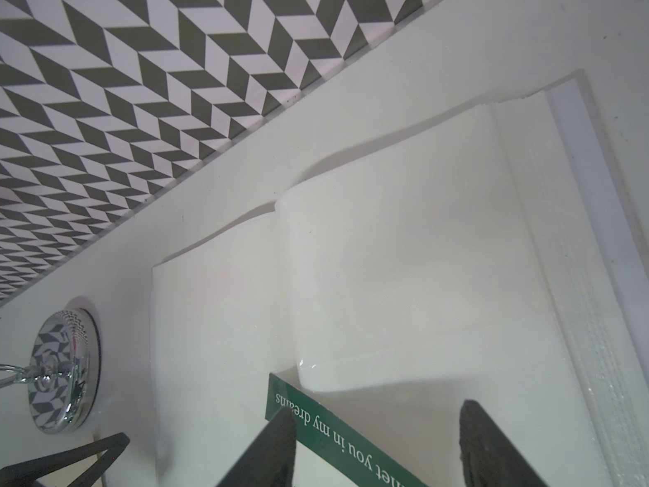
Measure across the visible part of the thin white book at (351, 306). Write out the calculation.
Physical span ≈ 39.1 cm
Edges: (150, 317), (615, 293)
Apparent span = √((615 − 150)² + (317 − 293)²) = 466 px
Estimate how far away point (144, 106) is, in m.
0.27
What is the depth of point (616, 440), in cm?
13.3
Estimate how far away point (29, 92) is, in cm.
24.0
